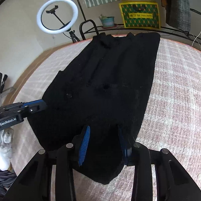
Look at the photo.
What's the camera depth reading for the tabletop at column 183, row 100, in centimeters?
12.0

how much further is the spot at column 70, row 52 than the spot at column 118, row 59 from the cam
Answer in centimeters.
19.3

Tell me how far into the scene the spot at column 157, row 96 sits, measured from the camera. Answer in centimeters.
14.2

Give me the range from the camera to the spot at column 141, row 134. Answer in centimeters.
11.9

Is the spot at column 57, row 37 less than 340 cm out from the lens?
yes

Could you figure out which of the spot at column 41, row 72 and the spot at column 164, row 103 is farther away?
spot at column 41, row 72

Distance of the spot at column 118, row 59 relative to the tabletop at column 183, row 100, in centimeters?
15.9

